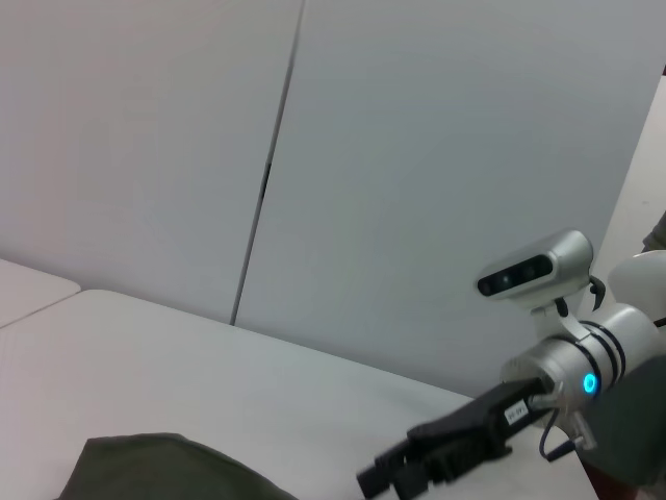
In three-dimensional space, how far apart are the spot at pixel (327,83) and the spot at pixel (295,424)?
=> approx. 36.8 cm
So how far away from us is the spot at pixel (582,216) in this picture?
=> approx. 70.3 cm
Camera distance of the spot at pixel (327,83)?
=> approx. 70.5 cm
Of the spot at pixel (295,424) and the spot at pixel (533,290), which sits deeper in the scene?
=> the spot at pixel (295,424)
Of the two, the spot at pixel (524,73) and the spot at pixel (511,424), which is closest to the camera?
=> the spot at pixel (511,424)
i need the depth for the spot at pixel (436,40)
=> approx. 68.2 cm
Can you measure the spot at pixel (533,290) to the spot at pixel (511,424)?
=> approx. 10.4 cm
